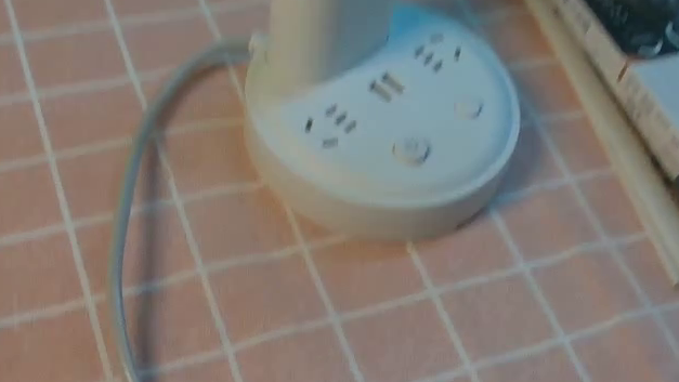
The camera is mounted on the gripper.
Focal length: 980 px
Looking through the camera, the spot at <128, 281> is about 41 centimeters away.
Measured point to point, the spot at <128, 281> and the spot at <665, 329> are 24 centimeters apart.
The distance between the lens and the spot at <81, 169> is 44 centimeters.
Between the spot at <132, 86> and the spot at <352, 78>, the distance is 11 centimeters.
